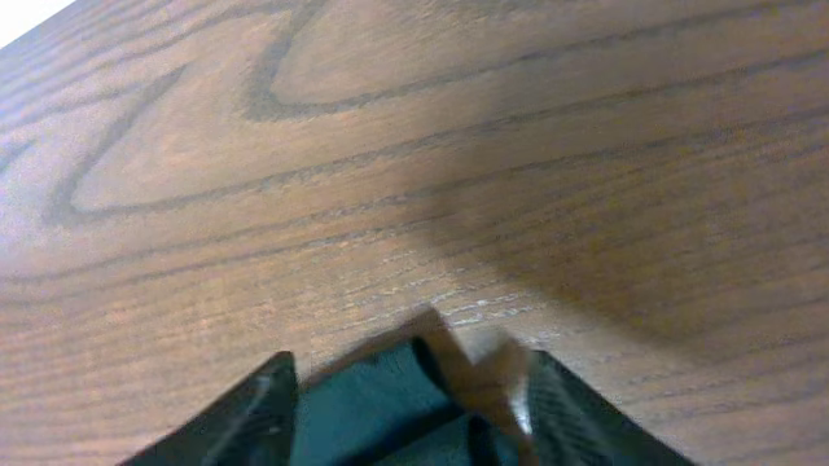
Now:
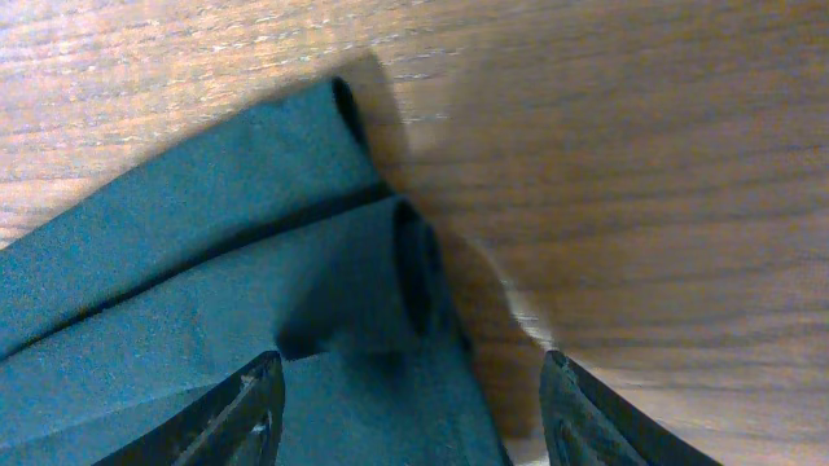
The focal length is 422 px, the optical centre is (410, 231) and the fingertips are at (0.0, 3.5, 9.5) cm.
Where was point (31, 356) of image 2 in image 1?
out of view
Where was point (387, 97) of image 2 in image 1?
[452, 338]
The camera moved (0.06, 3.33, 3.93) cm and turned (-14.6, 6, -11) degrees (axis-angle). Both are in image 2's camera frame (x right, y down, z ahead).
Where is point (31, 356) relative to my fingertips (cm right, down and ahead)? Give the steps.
In image 1: out of view, so can't triangulate
Depth ≈ 14.4 cm
Right of the camera ≈ -13.1 cm
Down from the camera ≈ 4.3 cm
From the fingertips = (right, down, depth) − fingertips = (-13.1, 4.3, 14.4) − (0.0, 3.5, 9.5) = (-13.1, 0.8, 4.9) cm
Between the fingers? no
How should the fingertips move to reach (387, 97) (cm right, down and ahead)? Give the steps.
In image 1: (452, 338)
Lens distortion: small
With the camera's turn undone = (452, 338) rotated by (14.6, -6, 11) degrees = (397, 230)
Parallax in y = 230 − 97 = 133 px
Pixels from centre = 230 − 231 = -1 px
Depth = (focal length × move down − pixels from centre × move ahead) / parallax = (422 × 3.33 − (-1) × 3.93) / 133 = (1405.26 − (-3.93)) / 133 = 1409.19 / 133 = 10.6 cm
Right of the camera = (x − centre x) × depth / focal length = (387 − 410) × 10.6 / 422 = -0.6 cm
Down from the camera = (y − centre y) × depth / focal length = (97 − 231) × 10.6 / 422 = -3.4 cm
From the fingertips = (right, down, depth) − fingertips = (-0.6, -3.4, 10.6) − (0.0, 3.5, 9.5) = (-0.6, -6.9, 1.1) cm
Between the fingers? no
